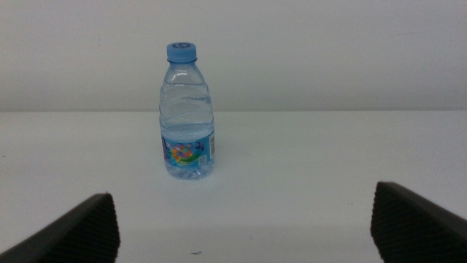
Looking at the picture, what's the actual width of the bottle, in cm? Answer: 5.9 centimetres
distance from camera to the bottle, in cm? Answer: 36.2 centimetres
How far does the bottle extend at its longest, in cm? Answer: 16.0 centimetres
